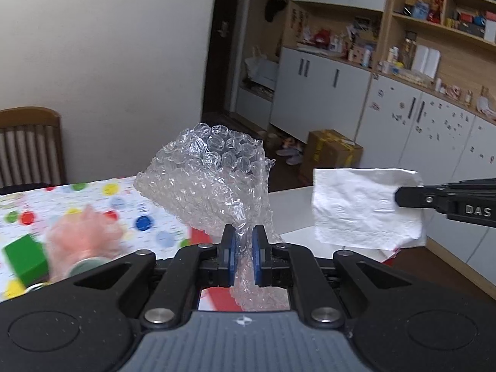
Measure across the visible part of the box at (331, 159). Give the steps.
Real size ≈ 41.6 cm
Opposite edges: (304, 152), (357, 166)
Size in the image = √((357 - 304)² + (166 - 152)²) = 55 px
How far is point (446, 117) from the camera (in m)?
1.437
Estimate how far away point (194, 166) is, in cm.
15.4
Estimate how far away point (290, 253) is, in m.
0.101
